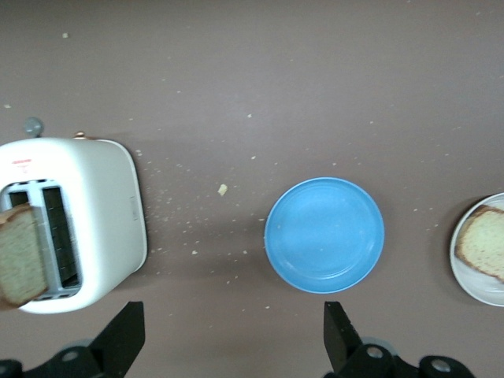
Tell me whether the blue plate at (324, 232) is left or right of the end effector.
a. right
b. left
Answer:
a
How far laterally do the gripper fingers have to travel to be aligned with the toaster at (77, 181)?
a. 20.4 centimeters to the left
b. 20.4 centimeters to the right
Answer:
a
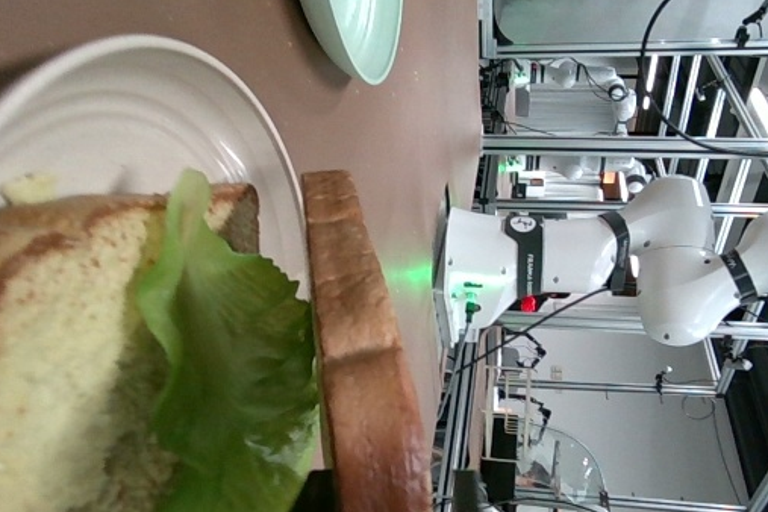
Tell me whether the green lettuce leaf is left or right of the end effector.
a. right
b. left
Answer:
b
